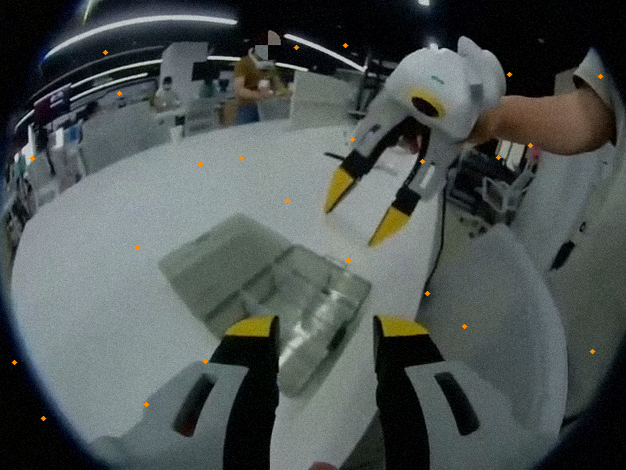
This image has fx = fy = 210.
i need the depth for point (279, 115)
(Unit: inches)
54.6 inches.
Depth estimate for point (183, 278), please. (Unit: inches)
8.4 inches.
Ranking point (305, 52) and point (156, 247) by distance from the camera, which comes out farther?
Point (305, 52).
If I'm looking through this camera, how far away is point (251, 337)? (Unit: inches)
3.2 inches.
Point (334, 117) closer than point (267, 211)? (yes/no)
No.
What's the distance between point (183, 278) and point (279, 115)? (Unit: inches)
58.9 inches.
